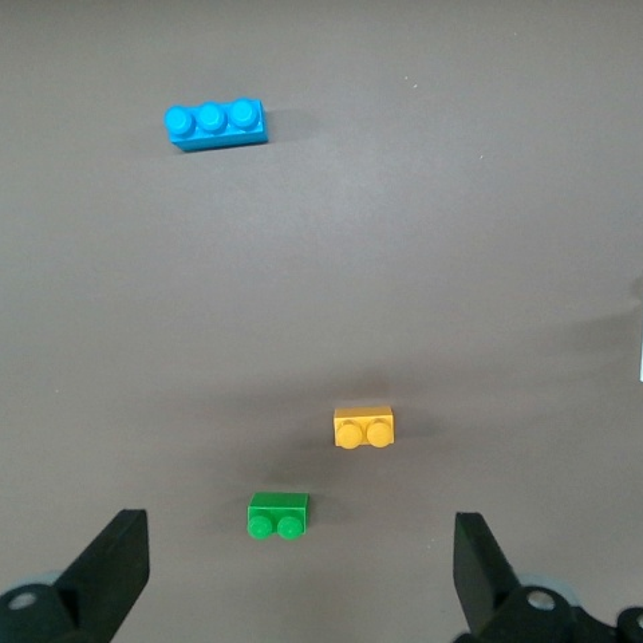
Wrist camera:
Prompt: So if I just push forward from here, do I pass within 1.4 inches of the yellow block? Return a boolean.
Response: false

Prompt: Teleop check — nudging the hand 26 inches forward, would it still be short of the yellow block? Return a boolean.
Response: false

